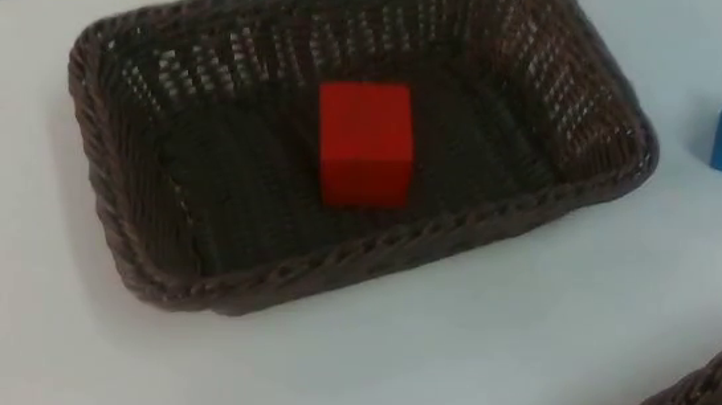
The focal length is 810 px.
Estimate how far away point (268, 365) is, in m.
0.439
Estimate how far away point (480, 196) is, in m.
0.488
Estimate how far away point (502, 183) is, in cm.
49.5
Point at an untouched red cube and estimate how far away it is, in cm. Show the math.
Pixel: (366, 118)
Opposite edges: (366, 84), (366, 207)
Size in pixels = 207 - 84 = 123 px
Actual size: about 6.8 cm
Distance = focal length * actual size / size in pixels = 810 * 6.8 / 123 = 44.8 cm
